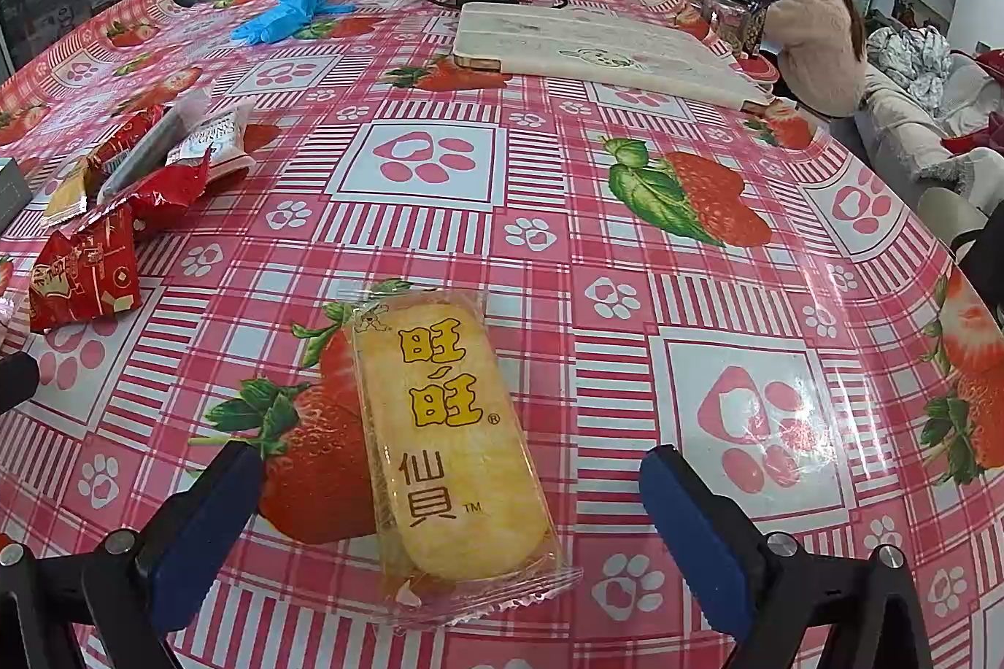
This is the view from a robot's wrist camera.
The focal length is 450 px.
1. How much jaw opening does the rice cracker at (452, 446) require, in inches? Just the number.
1.5
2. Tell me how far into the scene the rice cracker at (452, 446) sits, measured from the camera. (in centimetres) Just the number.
10.2
